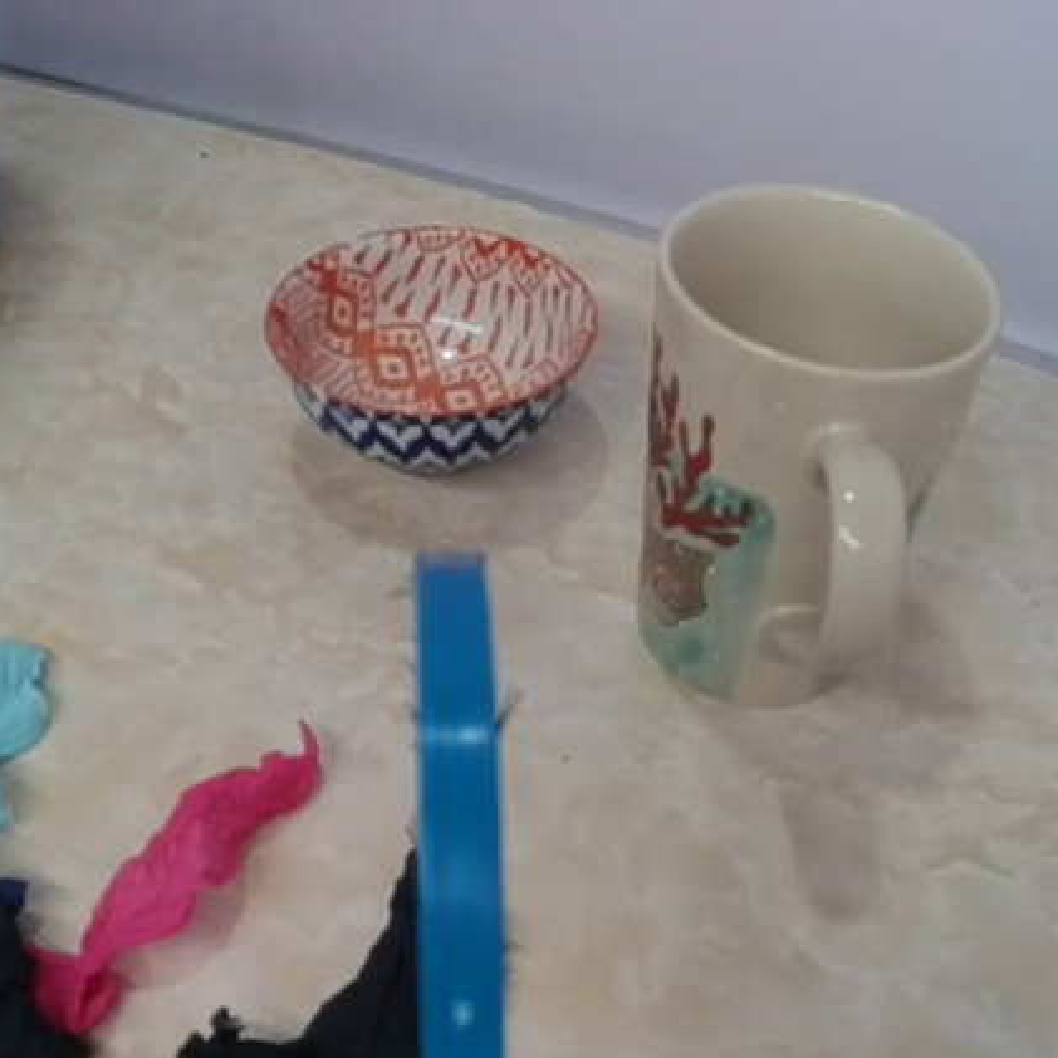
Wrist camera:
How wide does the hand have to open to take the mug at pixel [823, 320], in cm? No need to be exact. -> Approximately 8 centimeters.
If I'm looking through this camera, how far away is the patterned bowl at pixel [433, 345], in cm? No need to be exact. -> Approximately 50 centimeters.
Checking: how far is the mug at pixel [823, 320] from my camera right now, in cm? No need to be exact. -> Approximately 37 centimeters.
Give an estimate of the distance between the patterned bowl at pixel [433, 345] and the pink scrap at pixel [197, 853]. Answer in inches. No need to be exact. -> Approximately 10 inches.
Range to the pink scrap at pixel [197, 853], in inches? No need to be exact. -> Approximately 13 inches.
